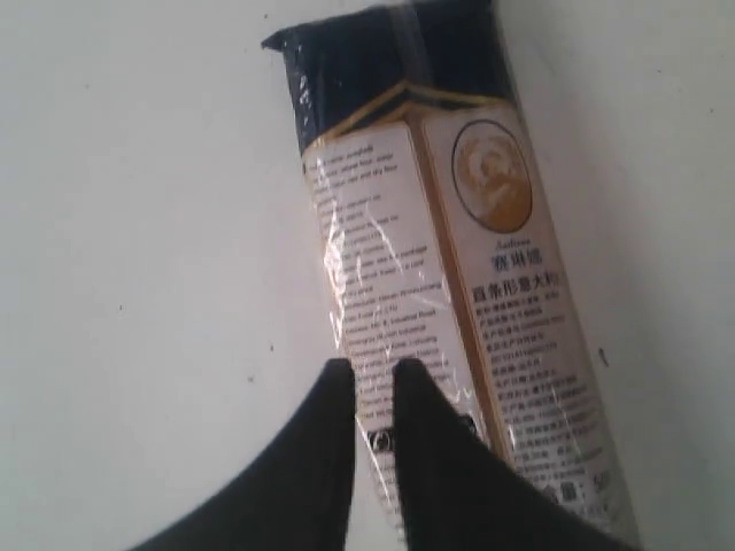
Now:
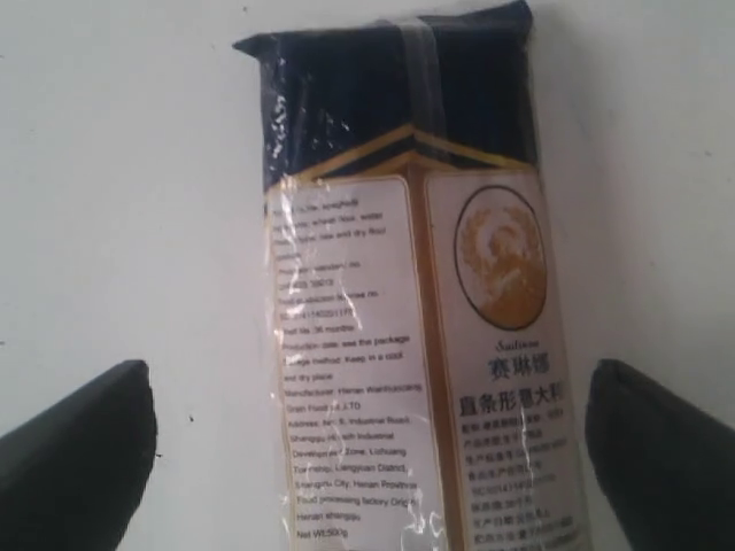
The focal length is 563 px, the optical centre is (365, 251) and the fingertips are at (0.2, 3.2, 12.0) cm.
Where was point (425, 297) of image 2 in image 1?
[435, 215]
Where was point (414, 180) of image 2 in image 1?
[414, 124]
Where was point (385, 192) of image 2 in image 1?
[392, 136]
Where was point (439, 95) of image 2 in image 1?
[424, 55]
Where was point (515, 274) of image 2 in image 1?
[504, 189]
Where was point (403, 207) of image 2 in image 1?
[408, 146]
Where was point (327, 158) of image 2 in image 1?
[345, 118]
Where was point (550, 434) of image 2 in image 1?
[549, 311]
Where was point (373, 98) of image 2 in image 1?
[373, 64]
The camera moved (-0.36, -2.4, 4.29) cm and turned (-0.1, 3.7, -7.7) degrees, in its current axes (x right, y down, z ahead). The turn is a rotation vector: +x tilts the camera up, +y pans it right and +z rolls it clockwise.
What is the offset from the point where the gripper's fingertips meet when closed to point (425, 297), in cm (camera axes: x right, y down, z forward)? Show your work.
In image 1: (435, 215)
Lens distortion: small
With the camera's turn undone = (435, 215) rotated by (0.1, -3.7, 7.7) degrees = (403, 221)
Parallax in y = 221 - 297 = -76 px
Pixels from centre = 221 - 251 = -30 px
Depth = (focal length * move down - pixels from centre * move ahead) / parallax = (563 * (-2.4) - (-30) * 4.29) / (-76) = (-1351.2 - (-128.7)) / (-76) = -1222.5 / (-76) = 16.1 cm
Right of the camera = (x - centre x) * depth / focal length = (425 - 365) * 16.1 / 563 = 1.7 cm
Down from the camera = (y - centre y) * depth / focal length = (297 - 251) * 16.1 / 563 = 1.3 cm
Offset = (right, down, depth) - fingertips = (1.7, 1.3, 16.1) - (0.2, 3.2, 12.0) = (1.5, -1.9, 4.1) cm
Between the fingers? no
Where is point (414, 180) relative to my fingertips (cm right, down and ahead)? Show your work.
In image 1: (414, 124)
Lens distortion: small
With the camera's turn undone = (414, 124) rotated by (0.1, -3.7, 7.7) degrees = (394, 129)
Parallax in y = 129 - 180 = -51 px
Pixels from centre = 129 - 251 = -122 px
Depth = (focal length * move down - pixels from centre * move ahead) / parallax = (563 * (-2.4) - (-122) * 4.29) / (-51) = (-1351.2 - (-523.38)) / (-51) = -827.82 / (-51) = 16.2 cm
Right of the camera = (x - centre x) * depth / focal length = (414 - 365) * 16.2 / 563 = 1.4 cm
Down from the camera = (y - centre y) * depth / focal length = (180 - 251) * 16.2 / 563 = -2.0 cm
Offset = (right, down, depth) - fingertips = (1.4, -2.0, 16.2) - (0.2, 3.2, 12.0) = (1.2, -5.2, 4.2) cm
Between the fingers? no
